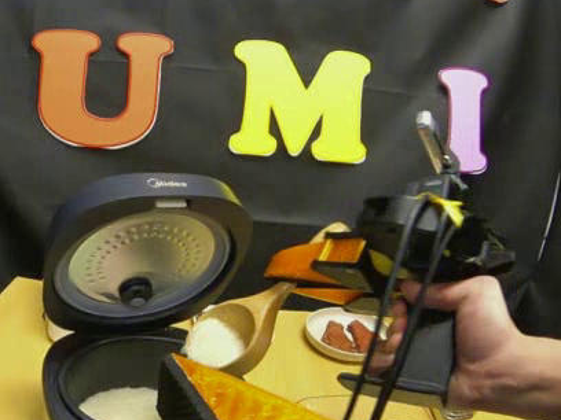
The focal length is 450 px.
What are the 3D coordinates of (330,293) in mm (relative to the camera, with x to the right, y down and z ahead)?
(37, 61, 290)

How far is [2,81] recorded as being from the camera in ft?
2.63

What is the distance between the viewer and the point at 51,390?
1.196 ft

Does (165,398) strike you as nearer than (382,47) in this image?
Yes

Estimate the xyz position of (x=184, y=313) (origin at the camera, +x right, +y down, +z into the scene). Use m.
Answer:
(-0.108, 0.142, 0.510)

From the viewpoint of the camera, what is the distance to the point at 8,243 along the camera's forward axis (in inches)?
35.49

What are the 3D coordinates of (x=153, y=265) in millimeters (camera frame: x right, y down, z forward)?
(-136, 70, 462)

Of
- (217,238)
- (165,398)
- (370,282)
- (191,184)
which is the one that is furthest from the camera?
(217,238)

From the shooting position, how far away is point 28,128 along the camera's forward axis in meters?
0.85

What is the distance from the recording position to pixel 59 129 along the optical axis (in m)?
0.88

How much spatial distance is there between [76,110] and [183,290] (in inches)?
24.66

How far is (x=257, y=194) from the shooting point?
105.8 cm

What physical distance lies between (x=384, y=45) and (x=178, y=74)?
562 millimetres

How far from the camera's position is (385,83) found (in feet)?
3.61

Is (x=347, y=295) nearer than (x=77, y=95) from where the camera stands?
Yes

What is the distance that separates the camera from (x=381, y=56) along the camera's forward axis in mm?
1086

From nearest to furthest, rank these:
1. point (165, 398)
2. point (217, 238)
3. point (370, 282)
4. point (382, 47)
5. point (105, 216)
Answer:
point (165, 398) < point (370, 282) < point (105, 216) < point (217, 238) < point (382, 47)

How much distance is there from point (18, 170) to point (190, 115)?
429 millimetres

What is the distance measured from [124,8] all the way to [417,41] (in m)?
0.78

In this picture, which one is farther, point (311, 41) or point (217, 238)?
point (311, 41)

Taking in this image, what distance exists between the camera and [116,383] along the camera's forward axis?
477 mm

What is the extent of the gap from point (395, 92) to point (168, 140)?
24.26 inches

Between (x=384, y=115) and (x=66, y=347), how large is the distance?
0.96 meters
